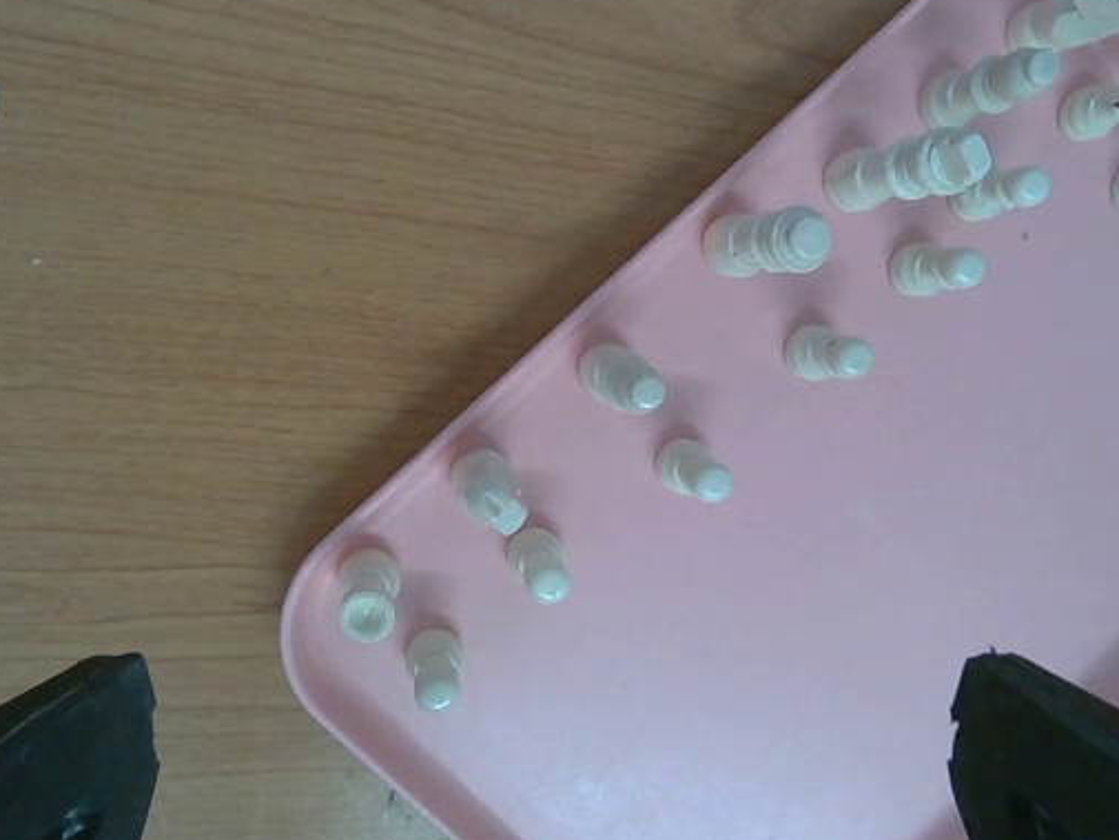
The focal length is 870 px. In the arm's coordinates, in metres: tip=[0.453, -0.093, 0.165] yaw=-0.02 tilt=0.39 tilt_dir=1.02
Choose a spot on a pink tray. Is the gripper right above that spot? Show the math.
Pink tray: at (911, 592)
Going straight down, the gripper lands at: (447, 481)
Gap right in the image ≈ 0.146 m
Gap up in the image ≈ -0.044 m
Image right, in the arm's axes = (cos(yaw), sin(yaw)) = (cos(-0.02), sin(-0.02)) = (1.000, -0.020)
Image up, in the arm's axes = (-sin(yaw), cos(yaw)) = (0.020, 1.000)
Move = gap right × image right + gap up × image up = 0.146 × (1.000, -0.020) + (-0.044) × (0.020, 1.000) = (0.145, -0.047) m
Target = tip + move = (0.453, -0.093) + (0.145, -0.047) = (0.598, -0.140) m
Length of the move = √(0.145² + (-0.047)²) = 0.152 m
Lined up (within 0.02 m)? 0.152 ≥ 0.02, so no
